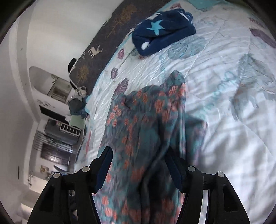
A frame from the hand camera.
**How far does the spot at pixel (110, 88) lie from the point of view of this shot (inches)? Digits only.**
19.9

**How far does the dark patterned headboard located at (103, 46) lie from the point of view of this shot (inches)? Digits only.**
35.2

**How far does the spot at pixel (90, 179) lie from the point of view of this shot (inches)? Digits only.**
2.6

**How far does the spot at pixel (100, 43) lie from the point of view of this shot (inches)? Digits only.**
35.5

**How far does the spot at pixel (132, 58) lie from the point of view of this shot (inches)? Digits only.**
24.7

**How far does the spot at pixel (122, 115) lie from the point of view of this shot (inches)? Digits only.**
8.7

